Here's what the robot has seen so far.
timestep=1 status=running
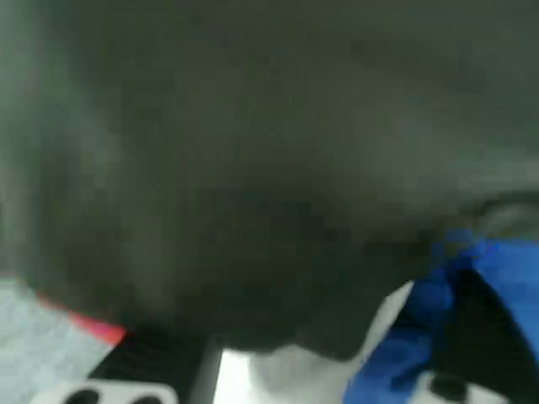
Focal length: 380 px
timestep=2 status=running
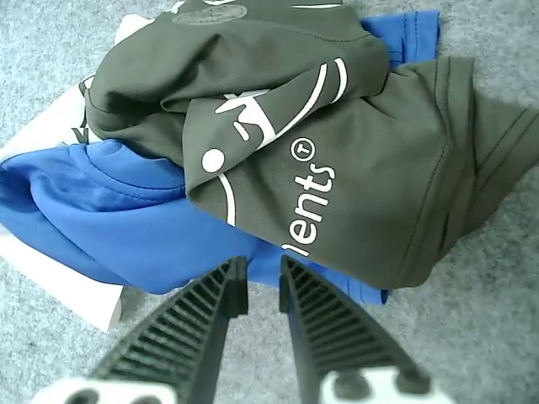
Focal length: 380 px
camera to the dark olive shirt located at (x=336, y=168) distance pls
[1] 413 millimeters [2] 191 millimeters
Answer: [2] 191 millimeters
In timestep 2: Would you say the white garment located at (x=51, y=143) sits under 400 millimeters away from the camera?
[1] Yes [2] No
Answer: [1] Yes
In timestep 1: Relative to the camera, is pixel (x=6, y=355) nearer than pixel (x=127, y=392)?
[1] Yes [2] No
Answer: [2] No
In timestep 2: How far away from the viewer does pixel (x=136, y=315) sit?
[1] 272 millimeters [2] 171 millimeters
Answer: [1] 272 millimeters
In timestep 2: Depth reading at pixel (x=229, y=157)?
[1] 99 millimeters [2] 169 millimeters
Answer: [2] 169 millimeters
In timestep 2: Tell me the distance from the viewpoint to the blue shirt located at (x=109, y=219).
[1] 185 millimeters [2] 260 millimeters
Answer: [1] 185 millimeters
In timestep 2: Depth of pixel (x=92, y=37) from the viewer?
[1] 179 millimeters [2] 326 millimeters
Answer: [2] 326 millimeters
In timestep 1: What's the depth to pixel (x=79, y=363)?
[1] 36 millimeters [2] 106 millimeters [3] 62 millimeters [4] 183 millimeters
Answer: [4] 183 millimeters
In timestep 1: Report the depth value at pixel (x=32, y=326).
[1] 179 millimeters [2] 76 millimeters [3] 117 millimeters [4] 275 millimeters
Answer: [1] 179 millimeters
